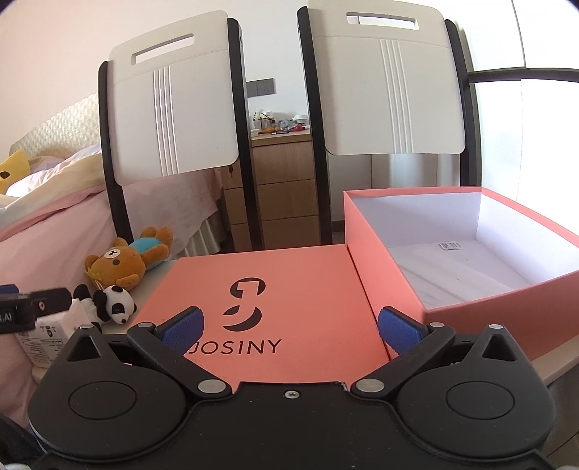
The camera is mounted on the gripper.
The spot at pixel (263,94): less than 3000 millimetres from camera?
yep
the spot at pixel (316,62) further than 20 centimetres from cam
yep
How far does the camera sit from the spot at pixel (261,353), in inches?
Approximately 10.1 inches.
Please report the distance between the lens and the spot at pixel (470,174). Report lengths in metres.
Looks like 0.461 metres.
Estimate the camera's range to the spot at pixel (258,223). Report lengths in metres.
0.527 metres, roughly.
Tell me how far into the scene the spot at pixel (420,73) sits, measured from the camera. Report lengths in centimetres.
40.9 centimetres, roughly.
